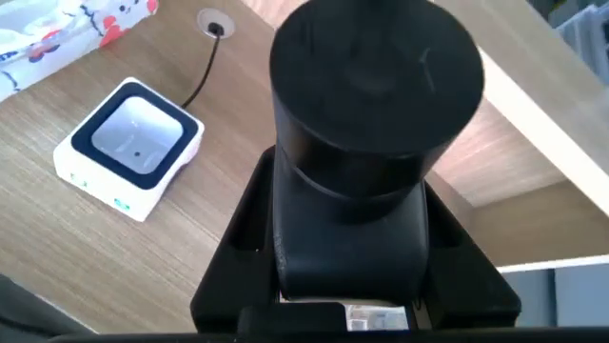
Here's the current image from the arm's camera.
### How far away does point (x=117, y=214) sit from the point where this was shot, in inches? Roughly is fine.
12

### Depth of point (x=38, y=18) from the viewer, in inches? Roughly is fine.
12

### Which is the more distant of point (x=546, y=212) and point (x=461, y=147)?
point (x=461, y=147)

### What's the depth of point (x=463, y=159) in this frame, in inches? Roughly is fine.
18

### So how far is point (x=461, y=147) from point (x=194, y=130), in inches? Roughly is fine.
15

### How far away does point (x=551, y=213) sit from the point where this was shot, in inches? Roughly is fine.
15

### Guess how far point (x=194, y=130) is from the lens. I need it in inches. Roughly is fine.
14

